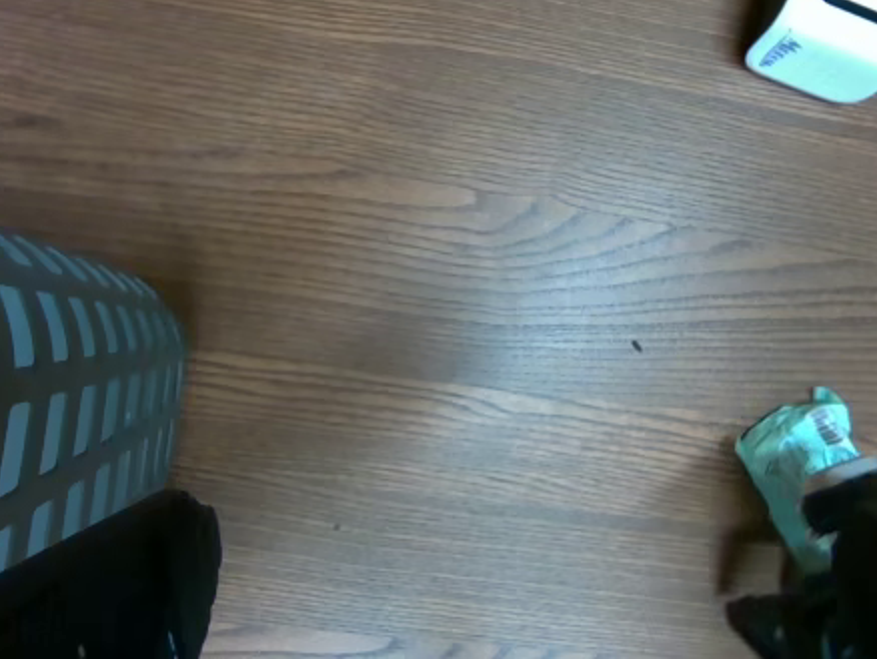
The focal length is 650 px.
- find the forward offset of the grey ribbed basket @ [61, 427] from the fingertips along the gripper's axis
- 4.1 inches.
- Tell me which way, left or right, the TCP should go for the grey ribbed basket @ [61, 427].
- Left.
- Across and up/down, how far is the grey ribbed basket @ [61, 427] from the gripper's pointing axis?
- 6.0 inches to the left / 2.4 inches down.
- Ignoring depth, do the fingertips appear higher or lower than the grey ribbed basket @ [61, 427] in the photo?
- Lower.
